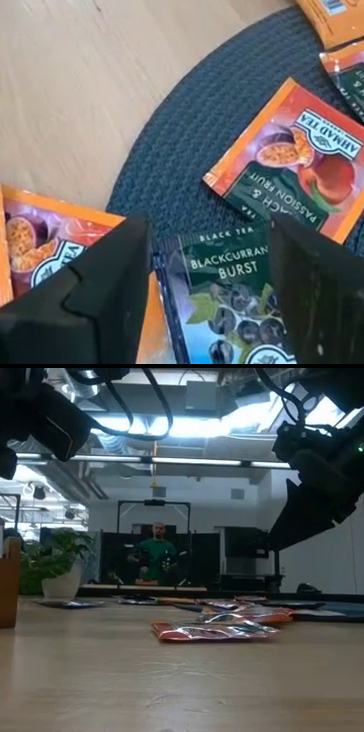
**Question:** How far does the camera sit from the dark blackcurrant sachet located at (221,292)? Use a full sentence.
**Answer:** The camera sees the dark blackcurrant sachet located at (221,292) at a depth of 16.7 cm.

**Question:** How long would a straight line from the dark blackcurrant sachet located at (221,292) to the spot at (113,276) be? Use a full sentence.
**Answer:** The straight-line distance between the dark blackcurrant sachet located at (221,292) and the spot at (113,276) is 10.4 cm.

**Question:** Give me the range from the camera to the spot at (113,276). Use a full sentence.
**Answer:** The depth at the spot at (113,276) is 7.0 cm.

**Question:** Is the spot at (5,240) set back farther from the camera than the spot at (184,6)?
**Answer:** No.

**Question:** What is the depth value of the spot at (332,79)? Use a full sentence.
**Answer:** Measured from the camera, the spot at (332,79) is 22.3 cm away.

